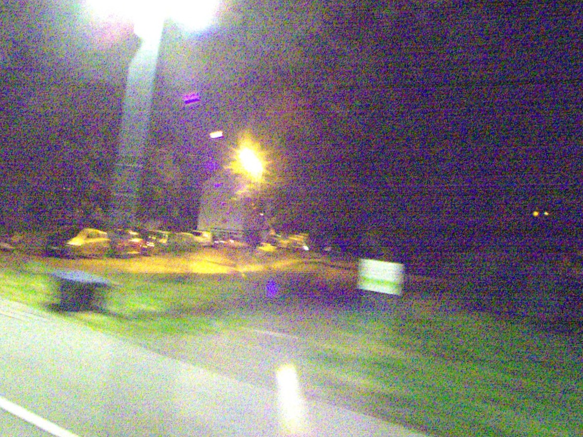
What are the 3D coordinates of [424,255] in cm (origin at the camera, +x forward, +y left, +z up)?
(2371, -564, -156)

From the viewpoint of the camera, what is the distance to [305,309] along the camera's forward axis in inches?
515

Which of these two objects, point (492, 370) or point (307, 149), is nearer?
point (492, 370)

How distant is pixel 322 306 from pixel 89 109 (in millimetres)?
29841

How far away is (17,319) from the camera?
7609 millimetres

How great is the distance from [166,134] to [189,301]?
47.6 metres

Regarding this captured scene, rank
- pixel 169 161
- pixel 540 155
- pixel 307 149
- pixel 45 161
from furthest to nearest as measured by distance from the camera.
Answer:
pixel 169 161 → pixel 307 149 → pixel 45 161 → pixel 540 155

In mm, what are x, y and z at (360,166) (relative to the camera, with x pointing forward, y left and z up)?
(41558, -5100, 3716)

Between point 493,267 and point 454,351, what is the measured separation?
173 inches

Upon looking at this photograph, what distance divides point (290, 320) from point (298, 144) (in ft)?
91.9

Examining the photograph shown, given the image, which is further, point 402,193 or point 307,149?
point 307,149

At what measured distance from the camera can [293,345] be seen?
880 cm

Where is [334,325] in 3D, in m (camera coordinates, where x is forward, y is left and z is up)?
(11.51, -0.89, -2.21)

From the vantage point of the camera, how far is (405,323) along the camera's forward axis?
39.6 ft

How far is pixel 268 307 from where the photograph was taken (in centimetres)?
1229

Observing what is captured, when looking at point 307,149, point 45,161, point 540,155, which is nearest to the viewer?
point 540,155

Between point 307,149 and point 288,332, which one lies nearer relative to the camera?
point 288,332

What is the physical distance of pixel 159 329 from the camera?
806 cm

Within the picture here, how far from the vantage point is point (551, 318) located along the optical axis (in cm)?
1245

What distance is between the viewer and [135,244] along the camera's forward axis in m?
30.6

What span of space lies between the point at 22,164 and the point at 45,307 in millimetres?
25468

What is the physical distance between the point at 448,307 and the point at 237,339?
26.0ft

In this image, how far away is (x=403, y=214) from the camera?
24.6m
